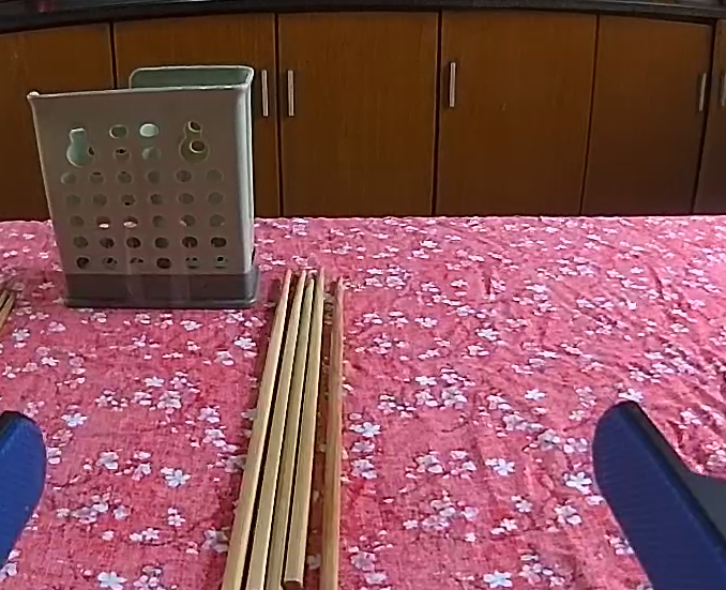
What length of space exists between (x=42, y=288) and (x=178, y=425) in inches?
7.49

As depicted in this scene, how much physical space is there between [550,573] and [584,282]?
266mm

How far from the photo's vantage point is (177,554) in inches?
9.50

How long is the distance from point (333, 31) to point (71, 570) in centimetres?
136.5

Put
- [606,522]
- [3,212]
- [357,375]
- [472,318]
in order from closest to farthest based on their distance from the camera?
1. [606,522]
2. [357,375]
3. [472,318]
4. [3,212]

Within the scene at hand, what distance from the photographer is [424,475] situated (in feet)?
0.942

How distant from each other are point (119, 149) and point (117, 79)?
1.170 metres

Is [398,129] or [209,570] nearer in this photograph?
[209,570]

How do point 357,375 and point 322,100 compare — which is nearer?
point 357,375

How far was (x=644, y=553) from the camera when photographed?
0.301ft

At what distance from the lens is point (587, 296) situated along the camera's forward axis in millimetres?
440

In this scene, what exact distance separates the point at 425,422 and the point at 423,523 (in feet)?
0.217

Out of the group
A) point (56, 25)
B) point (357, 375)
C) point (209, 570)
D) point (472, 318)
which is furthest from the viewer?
point (56, 25)

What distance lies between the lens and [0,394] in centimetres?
31.9

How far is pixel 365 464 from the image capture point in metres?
0.294

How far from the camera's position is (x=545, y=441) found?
306mm

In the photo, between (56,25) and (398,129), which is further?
(398,129)

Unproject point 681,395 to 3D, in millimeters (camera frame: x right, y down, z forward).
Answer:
(175, 59, 333)

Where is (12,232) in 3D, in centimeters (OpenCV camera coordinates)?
(-29.5, -4.7, 50.1)

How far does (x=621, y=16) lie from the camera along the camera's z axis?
1.465m

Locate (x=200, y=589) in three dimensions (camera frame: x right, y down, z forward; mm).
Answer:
(-59, 112, 227)

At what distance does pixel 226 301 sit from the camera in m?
0.415

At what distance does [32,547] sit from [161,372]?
13.5 cm
